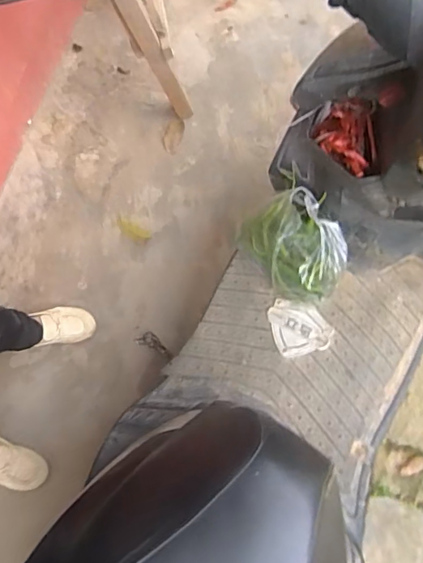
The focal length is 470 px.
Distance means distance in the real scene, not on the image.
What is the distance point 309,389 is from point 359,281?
0.278 meters

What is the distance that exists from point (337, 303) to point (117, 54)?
116.5 centimetres

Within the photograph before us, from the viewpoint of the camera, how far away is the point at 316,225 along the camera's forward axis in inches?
37.71

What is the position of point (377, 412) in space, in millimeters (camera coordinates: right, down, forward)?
(329, 259, 1018)

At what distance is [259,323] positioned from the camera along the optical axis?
1051 mm

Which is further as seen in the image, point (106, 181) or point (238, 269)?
point (106, 181)

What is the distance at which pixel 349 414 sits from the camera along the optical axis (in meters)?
1.012

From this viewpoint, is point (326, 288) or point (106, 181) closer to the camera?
point (326, 288)

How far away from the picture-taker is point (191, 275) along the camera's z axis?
140.3cm

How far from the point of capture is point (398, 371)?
1056mm

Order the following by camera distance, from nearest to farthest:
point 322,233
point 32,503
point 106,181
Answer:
point 322,233, point 32,503, point 106,181

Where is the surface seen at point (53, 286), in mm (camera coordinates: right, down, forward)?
(-484, 11, 1381)

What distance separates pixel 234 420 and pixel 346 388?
1.406 ft

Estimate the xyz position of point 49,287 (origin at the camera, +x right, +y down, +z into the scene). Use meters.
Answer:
(-0.495, 0.013, 1.376)

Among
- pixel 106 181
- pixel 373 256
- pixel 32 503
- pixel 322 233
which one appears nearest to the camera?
pixel 322 233

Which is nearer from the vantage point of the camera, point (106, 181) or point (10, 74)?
point (10, 74)

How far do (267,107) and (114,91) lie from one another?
537mm

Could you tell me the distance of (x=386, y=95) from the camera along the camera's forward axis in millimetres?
569

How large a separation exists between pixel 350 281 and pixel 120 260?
67.2cm

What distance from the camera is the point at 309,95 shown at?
57.0 cm

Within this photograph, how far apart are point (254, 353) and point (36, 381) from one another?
658 mm

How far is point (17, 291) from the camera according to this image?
134.8 centimetres

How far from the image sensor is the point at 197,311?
1366mm
